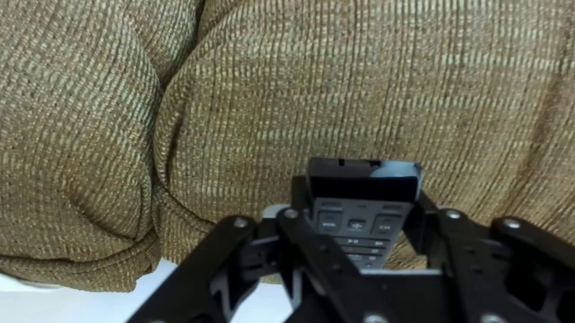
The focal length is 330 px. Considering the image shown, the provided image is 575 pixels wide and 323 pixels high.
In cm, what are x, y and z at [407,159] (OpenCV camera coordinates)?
(6.3, -0.2, 17.8)

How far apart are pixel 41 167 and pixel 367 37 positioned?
0.596 ft

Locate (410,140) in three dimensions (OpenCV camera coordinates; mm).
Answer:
(64, -12, 174)

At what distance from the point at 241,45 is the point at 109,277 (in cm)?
18.5

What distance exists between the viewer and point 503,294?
7.7cm

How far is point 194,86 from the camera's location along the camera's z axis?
0.566ft

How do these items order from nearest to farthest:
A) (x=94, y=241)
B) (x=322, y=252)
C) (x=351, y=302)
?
(x=351, y=302) < (x=322, y=252) < (x=94, y=241)

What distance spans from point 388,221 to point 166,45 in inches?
7.09

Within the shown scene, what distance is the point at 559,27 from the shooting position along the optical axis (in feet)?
0.558

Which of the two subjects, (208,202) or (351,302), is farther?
(208,202)

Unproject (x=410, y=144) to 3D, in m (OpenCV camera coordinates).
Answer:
(0.064, -0.010, 0.175)

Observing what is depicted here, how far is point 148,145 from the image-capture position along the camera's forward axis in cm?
20.7

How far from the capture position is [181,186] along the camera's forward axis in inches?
7.83

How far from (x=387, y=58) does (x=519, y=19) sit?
7.0 cm

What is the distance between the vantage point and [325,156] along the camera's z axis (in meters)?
0.177

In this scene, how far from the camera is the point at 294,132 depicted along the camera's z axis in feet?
0.576

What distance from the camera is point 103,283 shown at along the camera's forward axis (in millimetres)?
236

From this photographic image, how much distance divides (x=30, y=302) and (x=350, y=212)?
309 mm

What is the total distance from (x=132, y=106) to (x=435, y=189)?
18.3 cm

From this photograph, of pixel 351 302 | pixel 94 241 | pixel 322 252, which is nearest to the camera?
pixel 351 302

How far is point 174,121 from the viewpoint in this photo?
184mm

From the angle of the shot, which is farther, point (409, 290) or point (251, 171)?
point (251, 171)

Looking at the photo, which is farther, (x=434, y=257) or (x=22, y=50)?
(x=22, y=50)
